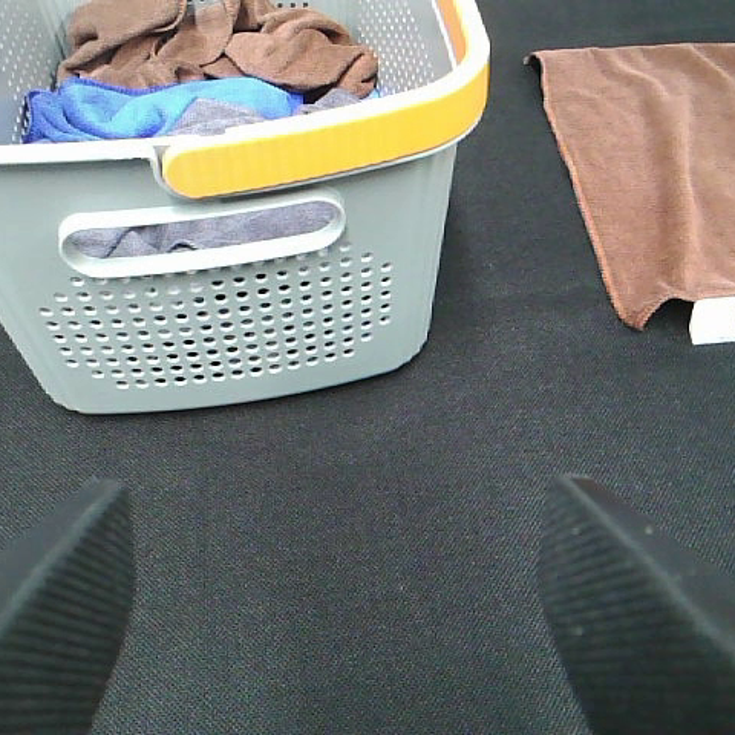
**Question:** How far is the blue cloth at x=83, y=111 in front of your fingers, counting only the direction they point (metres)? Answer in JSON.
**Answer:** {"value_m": 0.409}

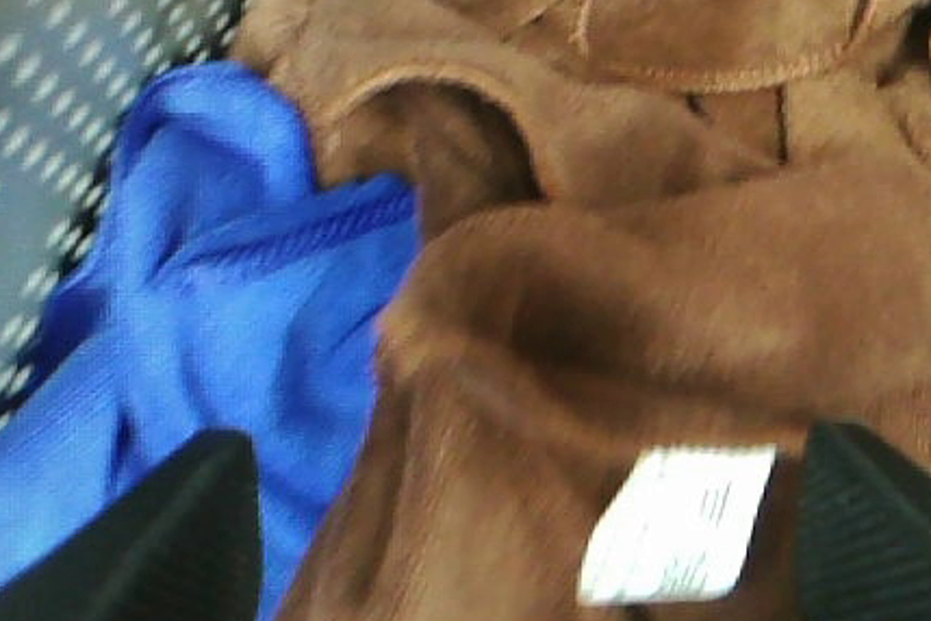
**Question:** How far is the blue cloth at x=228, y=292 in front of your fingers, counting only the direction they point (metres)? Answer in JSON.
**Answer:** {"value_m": 0.086}

